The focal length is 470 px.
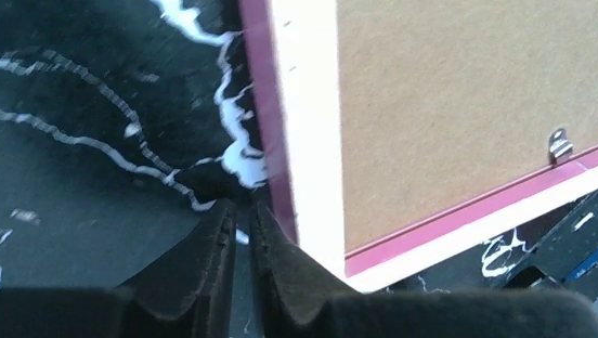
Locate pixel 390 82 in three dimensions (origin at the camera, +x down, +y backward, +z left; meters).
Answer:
(-0.025, -0.138, -0.026)

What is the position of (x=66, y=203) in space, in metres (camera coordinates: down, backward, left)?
(0.009, -0.121, 0.063)

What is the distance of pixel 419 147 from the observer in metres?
0.159

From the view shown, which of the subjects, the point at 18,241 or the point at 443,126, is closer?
the point at 18,241

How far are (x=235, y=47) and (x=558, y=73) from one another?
0.381ft

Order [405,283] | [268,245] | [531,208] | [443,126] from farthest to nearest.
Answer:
[405,283], [531,208], [443,126], [268,245]

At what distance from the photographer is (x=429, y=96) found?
0.486 ft

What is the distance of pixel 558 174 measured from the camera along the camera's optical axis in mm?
200

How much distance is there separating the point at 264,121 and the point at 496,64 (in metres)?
0.077

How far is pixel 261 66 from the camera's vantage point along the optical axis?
117mm

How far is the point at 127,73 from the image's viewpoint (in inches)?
4.29

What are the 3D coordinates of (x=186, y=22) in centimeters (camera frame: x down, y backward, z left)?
(-3.5, -10.9, 2.7)

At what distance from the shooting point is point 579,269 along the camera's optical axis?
1.017 ft

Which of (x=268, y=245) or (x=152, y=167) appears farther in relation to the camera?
(x=152, y=167)

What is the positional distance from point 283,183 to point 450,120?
0.199ft

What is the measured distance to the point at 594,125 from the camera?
0.196 meters

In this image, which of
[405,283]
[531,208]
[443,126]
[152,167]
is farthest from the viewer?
[405,283]

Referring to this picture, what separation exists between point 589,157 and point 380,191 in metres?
0.102

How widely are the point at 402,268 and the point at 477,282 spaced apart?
0.309ft

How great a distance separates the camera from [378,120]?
144 millimetres

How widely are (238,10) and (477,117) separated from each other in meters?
0.091

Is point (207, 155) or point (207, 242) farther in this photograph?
point (207, 155)

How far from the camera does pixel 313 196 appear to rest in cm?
13.9
